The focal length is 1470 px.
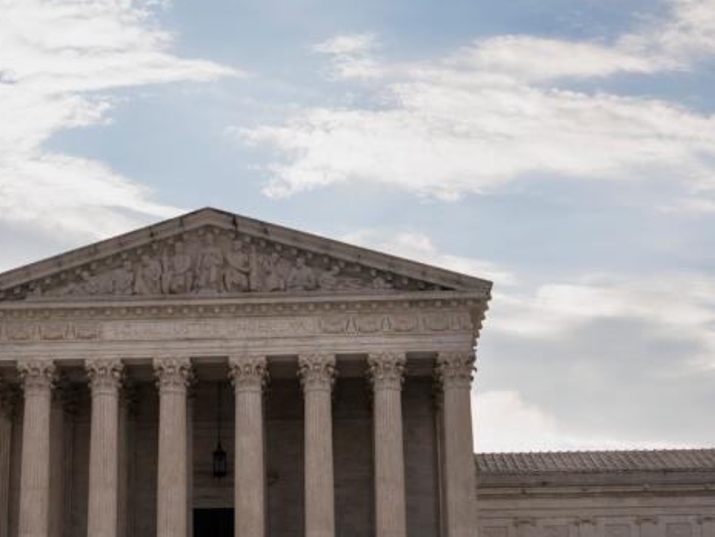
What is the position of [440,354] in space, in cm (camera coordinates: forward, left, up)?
(5355, -294, -312)

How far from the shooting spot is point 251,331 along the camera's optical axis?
176 ft

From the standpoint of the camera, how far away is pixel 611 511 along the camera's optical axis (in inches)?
2512

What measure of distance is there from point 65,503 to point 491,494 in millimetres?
18349

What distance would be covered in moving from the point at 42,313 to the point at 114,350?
3079 mm

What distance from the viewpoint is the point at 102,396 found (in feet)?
174

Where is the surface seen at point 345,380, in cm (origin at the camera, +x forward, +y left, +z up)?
(5868, 52, -448)

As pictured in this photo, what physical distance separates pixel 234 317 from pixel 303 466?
7.82 m

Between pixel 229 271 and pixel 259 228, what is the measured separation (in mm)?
1944

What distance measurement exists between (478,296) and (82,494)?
17879mm

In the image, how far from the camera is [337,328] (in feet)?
176

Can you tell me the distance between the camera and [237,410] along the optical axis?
52987mm

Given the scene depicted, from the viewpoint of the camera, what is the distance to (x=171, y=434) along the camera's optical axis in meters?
52.8

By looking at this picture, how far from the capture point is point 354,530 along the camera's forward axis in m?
58.2

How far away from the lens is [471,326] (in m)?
54.2

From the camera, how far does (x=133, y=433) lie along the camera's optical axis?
59227 mm

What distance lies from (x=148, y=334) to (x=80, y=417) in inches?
276

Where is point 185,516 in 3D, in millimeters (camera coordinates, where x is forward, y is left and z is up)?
(52377, 6185, -8920)
